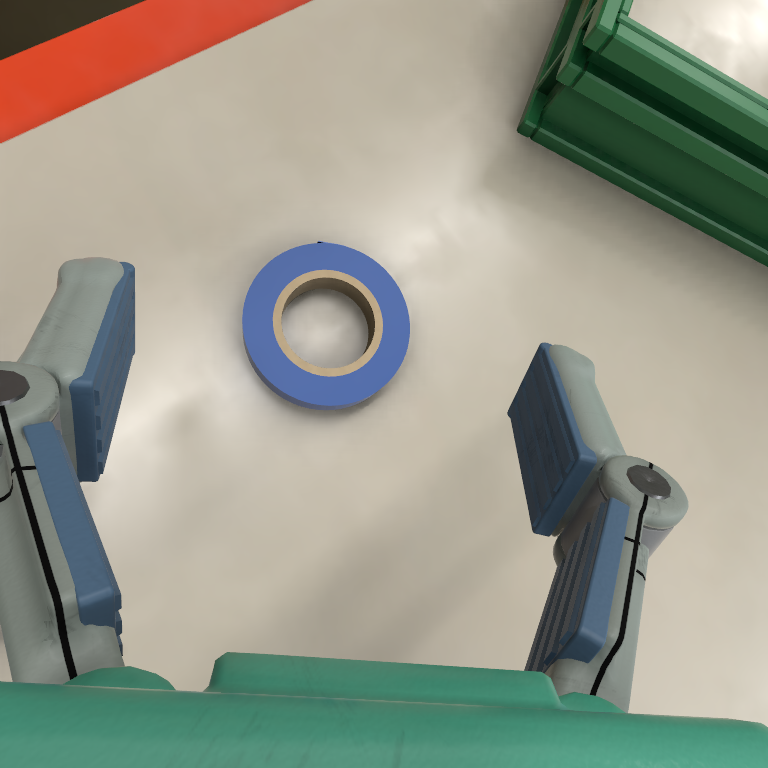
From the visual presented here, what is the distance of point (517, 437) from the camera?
0.134 metres

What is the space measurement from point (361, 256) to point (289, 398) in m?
0.061

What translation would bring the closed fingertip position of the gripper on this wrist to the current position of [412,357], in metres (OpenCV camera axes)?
(0.021, -0.006, 0.099)

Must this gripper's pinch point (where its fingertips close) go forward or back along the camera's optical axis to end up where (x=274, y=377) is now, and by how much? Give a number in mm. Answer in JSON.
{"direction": "forward", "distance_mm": 73}

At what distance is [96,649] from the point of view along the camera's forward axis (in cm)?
6.1

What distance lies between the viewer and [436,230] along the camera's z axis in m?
0.239

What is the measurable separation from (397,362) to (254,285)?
5.9 centimetres

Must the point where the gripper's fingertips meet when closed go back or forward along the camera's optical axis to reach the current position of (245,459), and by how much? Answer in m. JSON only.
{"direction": "forward", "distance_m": 0.077}

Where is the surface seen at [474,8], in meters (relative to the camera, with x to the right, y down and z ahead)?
(0.042, -0.176, 0.264)

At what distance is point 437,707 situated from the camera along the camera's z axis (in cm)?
4.5

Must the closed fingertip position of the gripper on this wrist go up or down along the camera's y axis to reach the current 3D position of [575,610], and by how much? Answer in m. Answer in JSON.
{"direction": "down", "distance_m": 0.035}

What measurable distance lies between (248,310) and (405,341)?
59mm

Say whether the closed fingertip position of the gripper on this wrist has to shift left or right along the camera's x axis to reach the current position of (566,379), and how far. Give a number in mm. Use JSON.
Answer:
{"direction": "right", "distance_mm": 49}

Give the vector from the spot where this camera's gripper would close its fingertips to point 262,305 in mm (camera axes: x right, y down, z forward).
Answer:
(-34, -23, 76)

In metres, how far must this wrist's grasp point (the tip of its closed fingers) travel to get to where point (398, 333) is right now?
0.089

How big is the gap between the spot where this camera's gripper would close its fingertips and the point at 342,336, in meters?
0.095

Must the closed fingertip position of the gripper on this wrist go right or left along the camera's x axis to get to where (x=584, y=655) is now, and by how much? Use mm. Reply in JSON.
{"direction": "right", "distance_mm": 35}

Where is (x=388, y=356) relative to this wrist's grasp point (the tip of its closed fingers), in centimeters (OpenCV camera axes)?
(1.1, -0.5, 8.4)

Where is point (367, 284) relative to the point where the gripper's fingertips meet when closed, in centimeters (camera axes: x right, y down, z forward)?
(0.3, -3.3, 8.7)

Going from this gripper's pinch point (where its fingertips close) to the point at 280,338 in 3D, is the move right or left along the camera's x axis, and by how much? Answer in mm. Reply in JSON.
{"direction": "left", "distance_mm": 28}
